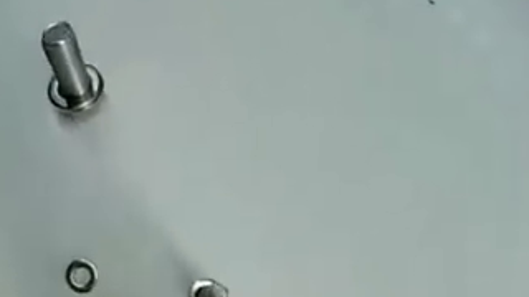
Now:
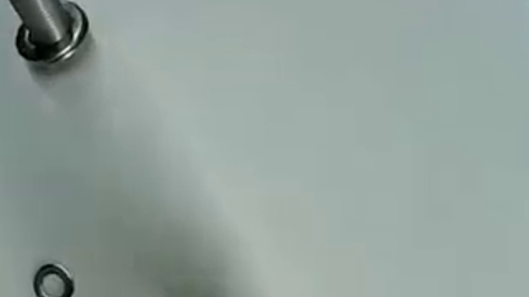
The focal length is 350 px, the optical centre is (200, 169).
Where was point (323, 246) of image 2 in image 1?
[280, 242]
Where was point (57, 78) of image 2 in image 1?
[79, 123]
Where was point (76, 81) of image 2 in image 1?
[96, 126]
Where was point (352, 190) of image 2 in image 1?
[301, 202]
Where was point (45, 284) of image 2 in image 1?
[75, 275]
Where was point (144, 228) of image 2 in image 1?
[150, 232]
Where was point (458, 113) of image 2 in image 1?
[391, 140]
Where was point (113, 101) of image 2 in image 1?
[123, 140]
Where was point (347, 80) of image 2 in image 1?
[297, 121]
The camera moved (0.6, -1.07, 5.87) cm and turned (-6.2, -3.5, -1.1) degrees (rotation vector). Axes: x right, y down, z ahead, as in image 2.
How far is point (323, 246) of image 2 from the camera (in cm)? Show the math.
Same point in image 1: (280, 242)
Lens distortion: too large to triangulate
Depth ≈ 14.3 cm
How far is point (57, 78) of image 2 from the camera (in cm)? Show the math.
Same point in image 1: (79, 123)
Lens distortion: too large to triangulate
Depth ≈ 15.9 cm
